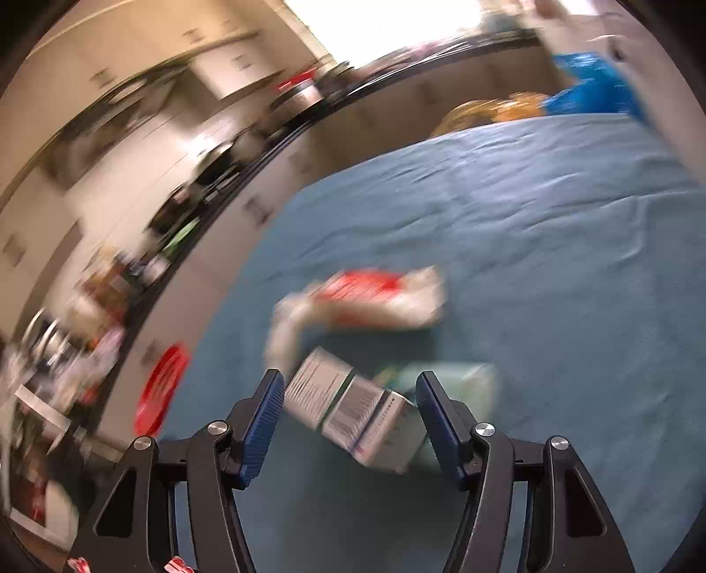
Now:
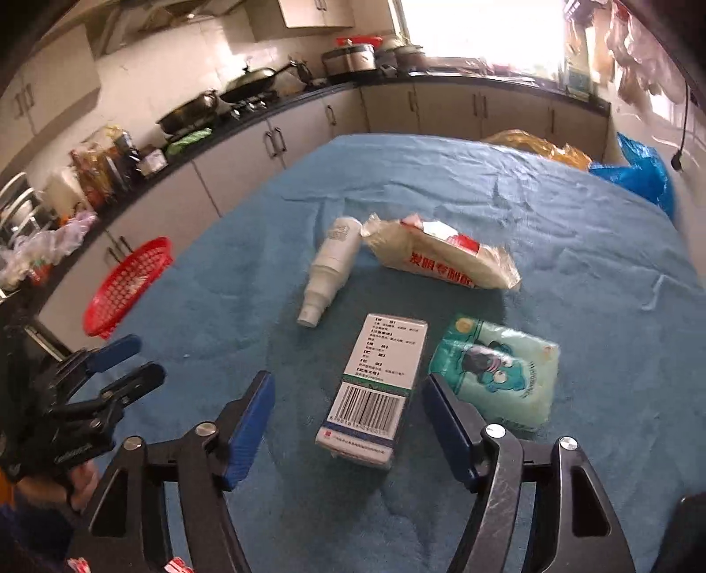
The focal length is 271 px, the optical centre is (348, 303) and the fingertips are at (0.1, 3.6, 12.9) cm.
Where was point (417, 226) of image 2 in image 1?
[329, 294]
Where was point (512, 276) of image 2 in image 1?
[430, 305]
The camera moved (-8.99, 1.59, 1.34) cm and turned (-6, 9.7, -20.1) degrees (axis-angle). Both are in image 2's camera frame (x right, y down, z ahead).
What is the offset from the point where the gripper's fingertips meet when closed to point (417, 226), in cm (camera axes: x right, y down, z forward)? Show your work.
Same point in image 1: (329, 294)
Lens distortion: small
With the camera's turn undone = (329, 294) rotated by (6, -9.7, 20.1) degrees = (292, 251)
Disparity in x = 292 - 417 = -125 px
Pixels from centre = 292 - 348 = -56 px
Depth = (focal length · move right - pixels from centre · move ahead) / disparity = (271 · (-8.99) - (-56) · 1.34) / (-125) = (-2436.29 - (-75.04)) / (-125) = -2361.25 / (-125) = 18.9 cm
Right of the camera ≈ 5.1 cm
Down from the camera ≈ -5.7 cm
Offset = (right, down, depth) - fingertips = (5.1, -5.7, 18.9) - (0.1, 3.6, 12.9) = (5.0, -9.3, 6.0) cm
Between the fingers? no
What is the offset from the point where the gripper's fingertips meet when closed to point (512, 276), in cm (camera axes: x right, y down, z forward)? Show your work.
Same point in image 1: (430, 305)
Lens distortion: too large to triangulate
Depth ≈ 16.3 cm
Right of the camera ≈ 11.4 cm
Down from the camera ≈ -1.9 cm
Offset = (right, down, depth) - fingertips = (11.4, -1.9, 16.3) - (0.1, 3.6, 12.9) = (11.3, -5.5, 3.4) cm
Between the fingers? no
